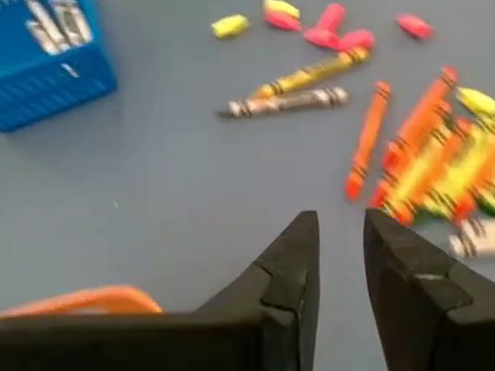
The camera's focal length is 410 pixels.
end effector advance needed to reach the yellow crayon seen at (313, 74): 20 cm
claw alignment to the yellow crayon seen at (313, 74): 1 cm left; 1 cm up
